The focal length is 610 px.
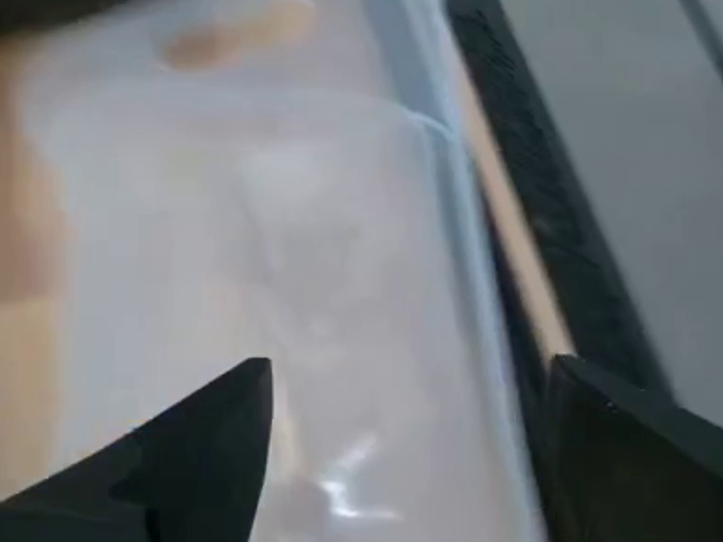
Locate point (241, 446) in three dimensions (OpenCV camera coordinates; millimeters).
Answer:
(-17, 25, 86)

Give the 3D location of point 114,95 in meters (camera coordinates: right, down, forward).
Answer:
(-0.125, -0.089, 0.302)

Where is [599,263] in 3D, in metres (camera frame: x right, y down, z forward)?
(0.254, -0.008, 0.650)

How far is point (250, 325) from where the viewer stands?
0.274 meters

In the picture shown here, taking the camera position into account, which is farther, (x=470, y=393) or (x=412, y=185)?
(x=412, y=185)

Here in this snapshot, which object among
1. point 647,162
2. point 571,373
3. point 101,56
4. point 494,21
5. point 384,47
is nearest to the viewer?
point 571,373

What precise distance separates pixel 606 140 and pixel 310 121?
1317 mm

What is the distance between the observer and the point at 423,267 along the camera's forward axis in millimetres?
304

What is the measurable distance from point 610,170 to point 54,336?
4.603ft

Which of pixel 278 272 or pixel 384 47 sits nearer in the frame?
pixel 278 272

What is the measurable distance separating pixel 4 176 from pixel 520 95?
0.583 metres

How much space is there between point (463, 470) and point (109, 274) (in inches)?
7.19

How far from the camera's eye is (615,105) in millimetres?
1512

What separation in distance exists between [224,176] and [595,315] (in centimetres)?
46.0

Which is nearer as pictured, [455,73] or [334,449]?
[334,449]

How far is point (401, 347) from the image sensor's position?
0.286m

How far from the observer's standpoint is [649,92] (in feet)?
5.106

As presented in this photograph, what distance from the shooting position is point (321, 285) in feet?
0.949

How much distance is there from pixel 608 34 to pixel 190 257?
5.351ft

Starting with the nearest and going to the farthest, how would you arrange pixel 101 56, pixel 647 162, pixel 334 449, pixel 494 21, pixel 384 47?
pixel 334 449 < pixel 101 56 < pixel 384 47 < pixel 494 21 < pixel 647 162

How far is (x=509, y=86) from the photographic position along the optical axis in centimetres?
71.2

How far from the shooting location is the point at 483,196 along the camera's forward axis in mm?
315

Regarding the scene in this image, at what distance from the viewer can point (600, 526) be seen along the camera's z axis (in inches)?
3.45
